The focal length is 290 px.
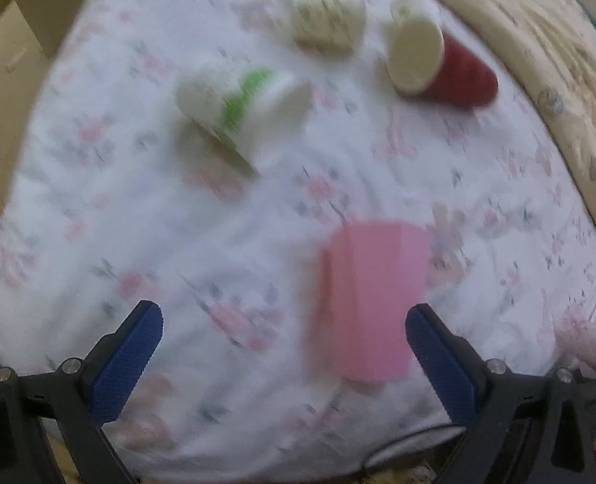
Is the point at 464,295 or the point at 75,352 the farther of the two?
the point at 464,295

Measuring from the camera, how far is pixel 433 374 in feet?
0.285

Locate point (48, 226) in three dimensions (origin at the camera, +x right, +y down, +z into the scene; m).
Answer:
(-0.181, -0.008, 0.151)

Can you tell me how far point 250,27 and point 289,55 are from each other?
58 mm

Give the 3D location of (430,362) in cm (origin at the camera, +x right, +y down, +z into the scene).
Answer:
(4.8, 4.4, 9.0)

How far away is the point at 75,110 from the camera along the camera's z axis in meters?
0.168

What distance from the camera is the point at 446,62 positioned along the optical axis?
0.645ft

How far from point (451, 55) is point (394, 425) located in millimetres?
317

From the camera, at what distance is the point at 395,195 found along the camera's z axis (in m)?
0.232

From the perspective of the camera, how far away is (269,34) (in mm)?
238

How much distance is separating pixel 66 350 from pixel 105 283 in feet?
0.187

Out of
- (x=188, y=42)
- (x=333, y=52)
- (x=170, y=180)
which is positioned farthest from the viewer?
(x=333, y=52)

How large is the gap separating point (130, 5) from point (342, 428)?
45.3 centimetres

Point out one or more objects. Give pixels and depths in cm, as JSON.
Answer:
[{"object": "leaf-patterned cup", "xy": [328, 23], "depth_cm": 20.8}, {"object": "red ribbed cup", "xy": [445, 67], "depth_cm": 20.1}, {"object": "pink cup", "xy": [370, 296], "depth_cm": 16.0}]

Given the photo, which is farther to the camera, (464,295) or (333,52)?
(333,52)

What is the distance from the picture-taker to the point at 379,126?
0.798ft

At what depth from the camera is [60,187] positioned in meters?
0.161

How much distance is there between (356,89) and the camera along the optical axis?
0.247 meters
